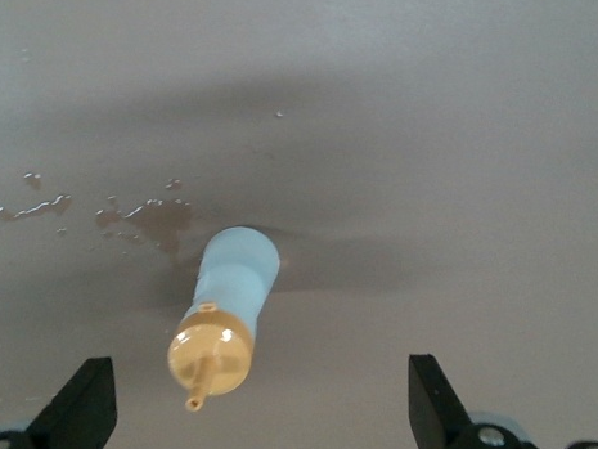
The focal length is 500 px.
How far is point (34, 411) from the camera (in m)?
0.523
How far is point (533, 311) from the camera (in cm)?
47.8
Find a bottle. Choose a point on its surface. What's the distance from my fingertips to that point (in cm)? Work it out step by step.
Where the fingertips would meet: pixel (263, 362), depth ≈ 16.4 cm
Bottle: pixel (211, 346), depth ≈ 31.5 cm
Forward = object depth − fingertip depth = 31.5 − 16.4 = 15.1 cm
Right of the fingertips ≈ -4.3 cm
Down from the fingertips ≈ 4.5 cm
Total distance = √(forward² + right² + down²) = √(15.1² + (-4.3)² + 4.5²) = 16.3 cm
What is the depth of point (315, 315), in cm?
48.6
